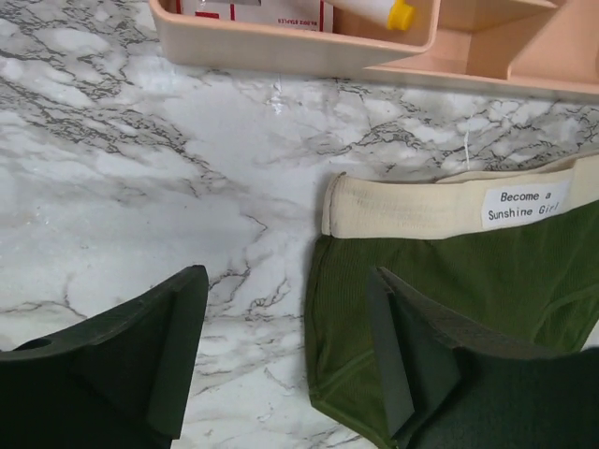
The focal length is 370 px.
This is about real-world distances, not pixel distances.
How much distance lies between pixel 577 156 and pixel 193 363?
11.74 inches

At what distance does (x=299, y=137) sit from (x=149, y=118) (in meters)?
0.077

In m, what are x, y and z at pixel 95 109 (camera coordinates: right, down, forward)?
(-0.095, -0.055, 0.168)

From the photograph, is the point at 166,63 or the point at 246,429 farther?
the point at 246,429

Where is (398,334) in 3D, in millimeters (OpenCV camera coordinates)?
(27, 30, 104)

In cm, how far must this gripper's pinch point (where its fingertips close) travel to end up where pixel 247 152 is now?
7.8

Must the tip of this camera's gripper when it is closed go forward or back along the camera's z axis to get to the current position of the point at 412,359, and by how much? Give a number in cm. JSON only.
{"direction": "back", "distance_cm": 5.8}

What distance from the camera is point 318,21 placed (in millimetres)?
177

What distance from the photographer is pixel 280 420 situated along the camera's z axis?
254 mm

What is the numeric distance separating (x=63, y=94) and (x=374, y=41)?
0.458 feet

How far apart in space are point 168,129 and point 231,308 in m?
0.106

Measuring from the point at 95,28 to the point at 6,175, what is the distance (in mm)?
77

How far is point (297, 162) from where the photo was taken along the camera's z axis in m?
0.205

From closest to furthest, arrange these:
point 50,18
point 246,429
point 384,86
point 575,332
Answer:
point 50,18 → point 384,86 → point 246,429 → point 575,332

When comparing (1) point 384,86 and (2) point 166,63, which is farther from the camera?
(1) point 384,86

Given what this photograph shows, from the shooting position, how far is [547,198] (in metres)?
0.266

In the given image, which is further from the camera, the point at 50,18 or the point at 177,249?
the point at 177,249

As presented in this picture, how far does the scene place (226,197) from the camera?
19.8cm

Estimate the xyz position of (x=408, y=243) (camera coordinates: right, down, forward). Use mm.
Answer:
(70, 10, 241)

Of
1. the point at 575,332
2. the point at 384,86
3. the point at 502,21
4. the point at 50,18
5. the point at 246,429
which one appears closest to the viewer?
the point at 50,18

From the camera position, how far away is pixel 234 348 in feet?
0.743

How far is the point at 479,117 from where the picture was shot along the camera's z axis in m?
0.233

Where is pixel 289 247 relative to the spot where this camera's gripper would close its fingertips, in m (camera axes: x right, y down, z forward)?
(-0.001, -0.008, 0.069)

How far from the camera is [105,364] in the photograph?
0.072 meters

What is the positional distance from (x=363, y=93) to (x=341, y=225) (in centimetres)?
7.7

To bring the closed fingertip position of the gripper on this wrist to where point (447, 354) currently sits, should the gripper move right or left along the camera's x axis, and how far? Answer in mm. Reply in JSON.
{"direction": "right", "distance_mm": 34}

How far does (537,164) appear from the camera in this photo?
0.851 ft
